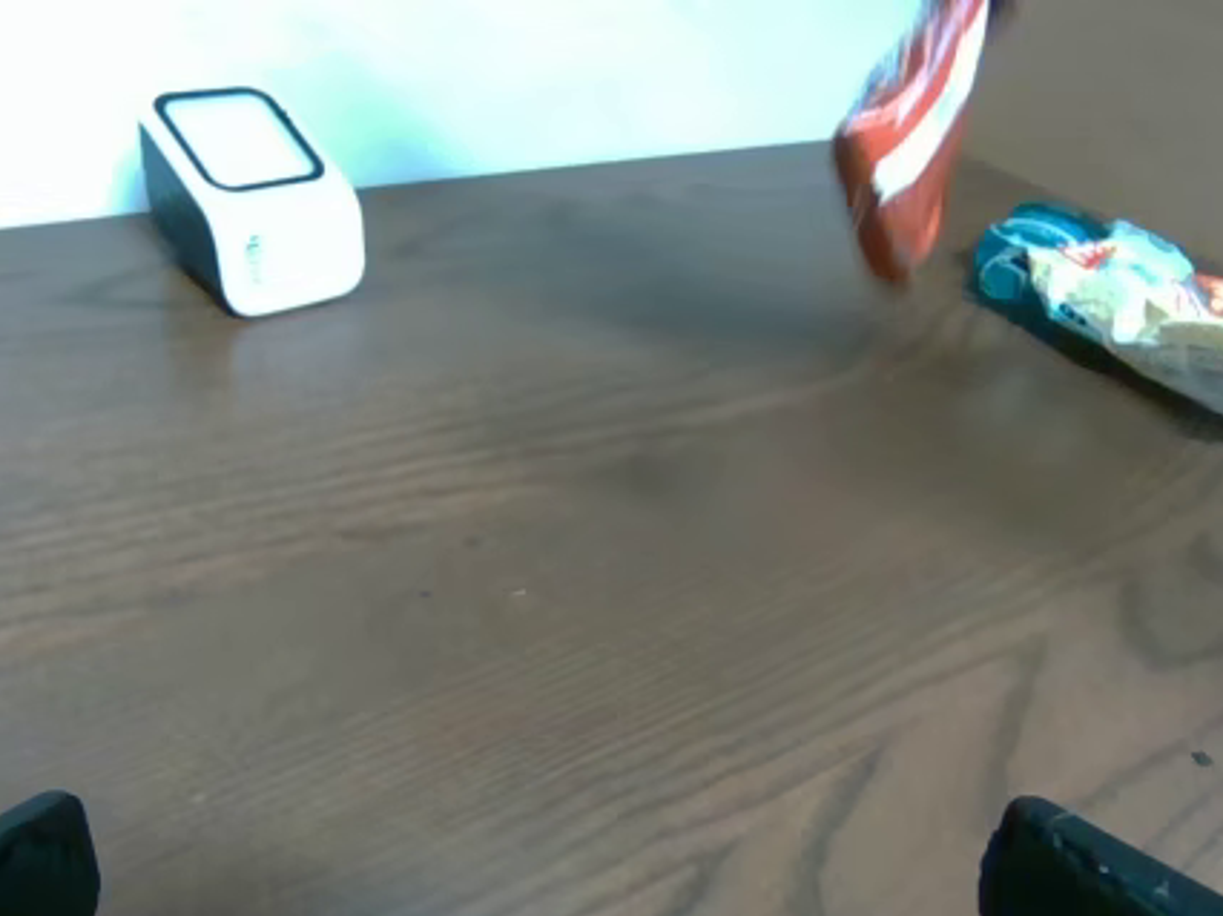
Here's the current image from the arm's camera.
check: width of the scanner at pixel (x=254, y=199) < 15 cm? Yes.
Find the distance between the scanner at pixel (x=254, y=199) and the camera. Roughly 19.2 in.
